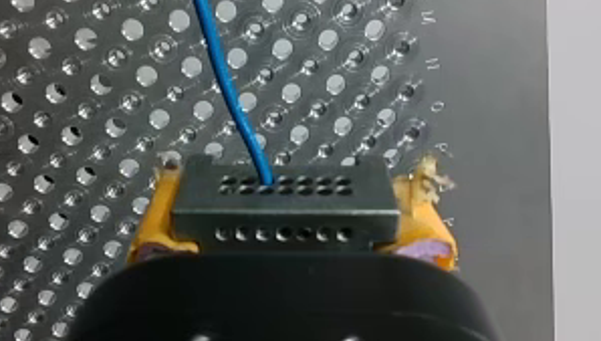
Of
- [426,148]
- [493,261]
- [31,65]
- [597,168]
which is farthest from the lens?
[597,168]

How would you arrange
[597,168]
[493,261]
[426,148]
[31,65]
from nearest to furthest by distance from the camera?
[31,65] < [426,148] < [493,261] < [597,168]

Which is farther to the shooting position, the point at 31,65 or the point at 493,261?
the point at 493,261

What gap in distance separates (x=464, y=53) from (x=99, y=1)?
15.7cm

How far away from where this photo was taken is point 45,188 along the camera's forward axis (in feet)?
0.92

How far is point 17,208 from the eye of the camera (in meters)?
0.28

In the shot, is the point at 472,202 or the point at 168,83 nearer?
the point at 168,83

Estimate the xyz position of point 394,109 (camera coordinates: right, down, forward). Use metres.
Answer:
(0.042, -0.027, 0.273)

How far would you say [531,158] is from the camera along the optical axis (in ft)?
0.94

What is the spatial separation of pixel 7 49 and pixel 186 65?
2.97 inches

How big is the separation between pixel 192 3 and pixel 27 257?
0.492 ft

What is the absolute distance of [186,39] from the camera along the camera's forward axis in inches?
10.03

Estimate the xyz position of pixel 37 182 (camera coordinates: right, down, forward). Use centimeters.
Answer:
(-12.2, 0.6, 27.8)

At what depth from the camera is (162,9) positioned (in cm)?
24.9

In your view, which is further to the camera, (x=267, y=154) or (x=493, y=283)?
(x=493, y=283)

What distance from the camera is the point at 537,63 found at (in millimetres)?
268

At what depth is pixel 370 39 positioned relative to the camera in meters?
0.26

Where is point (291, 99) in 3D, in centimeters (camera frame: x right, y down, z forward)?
(-0.4, -3.2, 26.8)

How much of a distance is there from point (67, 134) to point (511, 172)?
0.21 metres

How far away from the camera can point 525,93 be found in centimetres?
27.4

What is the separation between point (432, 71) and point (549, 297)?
141 mm

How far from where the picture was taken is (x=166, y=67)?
0.850 ft

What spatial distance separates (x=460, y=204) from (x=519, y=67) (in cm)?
7.0
